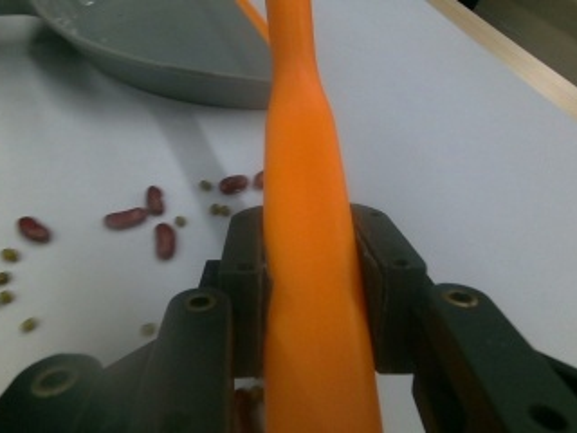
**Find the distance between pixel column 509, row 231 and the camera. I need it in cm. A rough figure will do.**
20 cm

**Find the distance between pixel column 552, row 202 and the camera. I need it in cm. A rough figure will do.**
23 cm

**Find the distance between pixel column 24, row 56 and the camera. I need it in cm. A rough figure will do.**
21 cm

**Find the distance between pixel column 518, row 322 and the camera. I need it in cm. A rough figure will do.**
17 cm

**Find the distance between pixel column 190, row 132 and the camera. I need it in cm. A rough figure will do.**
20 cm

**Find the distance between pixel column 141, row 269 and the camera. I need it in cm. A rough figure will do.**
15 cm

